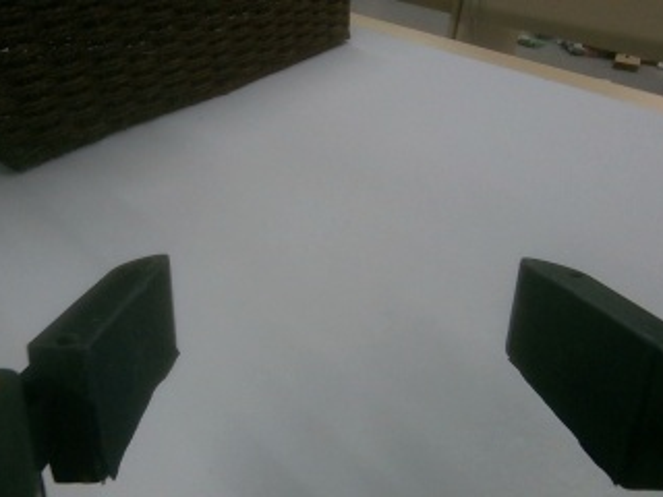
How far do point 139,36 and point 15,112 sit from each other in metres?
0.10

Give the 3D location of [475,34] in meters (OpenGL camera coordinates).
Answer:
(0.542, 0.814, -1.744)

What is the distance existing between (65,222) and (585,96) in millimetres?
438

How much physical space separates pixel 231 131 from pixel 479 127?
0.20m

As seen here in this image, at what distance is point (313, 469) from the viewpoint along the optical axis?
6.72 inches

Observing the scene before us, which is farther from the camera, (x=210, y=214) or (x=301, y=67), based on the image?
(x=301, y=67)

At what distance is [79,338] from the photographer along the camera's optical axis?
0.212 feet

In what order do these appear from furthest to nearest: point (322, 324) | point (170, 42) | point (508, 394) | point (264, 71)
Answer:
point (264, 71) → point (170, 42) → point (322, 324) → point (508, 394)

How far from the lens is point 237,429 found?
0.18 m

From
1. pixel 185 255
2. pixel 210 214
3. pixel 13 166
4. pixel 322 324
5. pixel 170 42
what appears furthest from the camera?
pixel 170 42

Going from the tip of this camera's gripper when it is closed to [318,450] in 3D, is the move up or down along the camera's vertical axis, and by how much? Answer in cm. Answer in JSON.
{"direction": "down", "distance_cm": 7.3}

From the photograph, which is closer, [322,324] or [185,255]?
[322,324]

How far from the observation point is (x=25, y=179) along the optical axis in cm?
30.1

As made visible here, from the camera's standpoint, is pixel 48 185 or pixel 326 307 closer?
pixel 326 307

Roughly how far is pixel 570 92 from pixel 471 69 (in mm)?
94

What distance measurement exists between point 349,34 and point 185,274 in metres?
0.38

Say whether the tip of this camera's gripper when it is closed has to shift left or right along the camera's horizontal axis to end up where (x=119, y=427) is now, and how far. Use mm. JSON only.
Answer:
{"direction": "left", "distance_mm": 35}

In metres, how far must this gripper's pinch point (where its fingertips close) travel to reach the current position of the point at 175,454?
0.11

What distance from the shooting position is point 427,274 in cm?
24.9

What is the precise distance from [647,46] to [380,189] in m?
1.50

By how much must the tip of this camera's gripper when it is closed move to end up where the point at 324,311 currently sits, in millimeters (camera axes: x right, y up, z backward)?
(-5, -25, -115)

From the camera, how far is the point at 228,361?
203mm

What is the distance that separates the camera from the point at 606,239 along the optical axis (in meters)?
0.27

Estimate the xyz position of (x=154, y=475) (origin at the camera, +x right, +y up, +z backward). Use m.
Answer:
(-0.067, -0.086, -0.165)

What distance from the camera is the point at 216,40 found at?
1.240 feet

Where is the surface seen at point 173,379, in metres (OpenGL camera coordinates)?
(-0.070, -0.058, -0.195)

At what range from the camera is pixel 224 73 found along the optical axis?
0.40m
